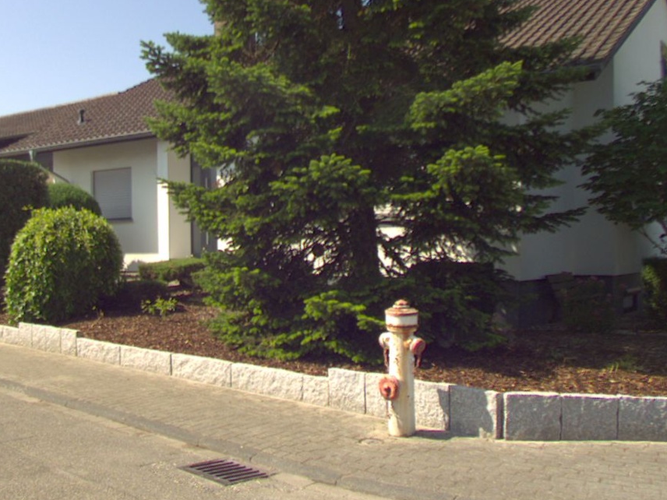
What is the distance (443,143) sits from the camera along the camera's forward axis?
8.55m

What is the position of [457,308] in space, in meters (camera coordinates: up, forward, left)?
(-0.60, 8.66, -1.27)

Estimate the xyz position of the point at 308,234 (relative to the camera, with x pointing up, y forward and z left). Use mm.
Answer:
(166, 8323, 287)

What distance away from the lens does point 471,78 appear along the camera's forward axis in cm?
924

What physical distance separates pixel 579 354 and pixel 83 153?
13.6 metres

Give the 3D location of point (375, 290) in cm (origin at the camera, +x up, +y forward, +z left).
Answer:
(-41, 838, -42)

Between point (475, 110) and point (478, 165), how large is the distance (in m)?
0.64

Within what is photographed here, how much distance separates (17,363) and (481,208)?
6.08 metres

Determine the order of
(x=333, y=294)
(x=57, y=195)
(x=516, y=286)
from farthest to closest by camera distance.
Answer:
(x=57, y=195) > (x=516, y=286) > (x=333, y=294)

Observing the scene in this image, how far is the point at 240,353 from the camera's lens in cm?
898

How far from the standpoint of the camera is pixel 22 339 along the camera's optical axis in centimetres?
1087

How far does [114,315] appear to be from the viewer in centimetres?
1196

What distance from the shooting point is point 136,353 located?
903 cm

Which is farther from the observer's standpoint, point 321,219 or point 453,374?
point 321,219

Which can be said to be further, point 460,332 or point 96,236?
point 96,236

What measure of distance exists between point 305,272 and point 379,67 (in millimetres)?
2411

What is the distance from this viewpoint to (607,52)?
1225 centimetres

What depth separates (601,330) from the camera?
10.9 meters

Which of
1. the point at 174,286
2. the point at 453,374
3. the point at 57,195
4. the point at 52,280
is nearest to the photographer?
the point at 453,374

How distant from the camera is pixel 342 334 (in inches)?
327

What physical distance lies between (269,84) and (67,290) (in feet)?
18.1

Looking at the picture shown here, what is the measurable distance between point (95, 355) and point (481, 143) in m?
5.29

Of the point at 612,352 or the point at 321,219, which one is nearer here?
the point at 321,219
